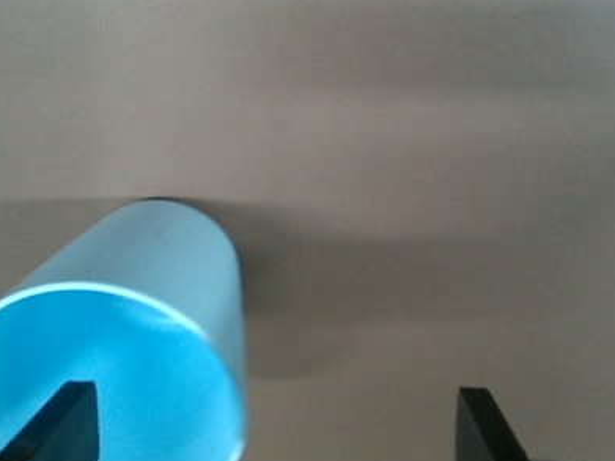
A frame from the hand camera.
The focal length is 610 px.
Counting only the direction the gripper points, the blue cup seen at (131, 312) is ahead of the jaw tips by 7.5 centimetres.
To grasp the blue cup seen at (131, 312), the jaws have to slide left.
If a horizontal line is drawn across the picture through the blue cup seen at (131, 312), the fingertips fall below it.
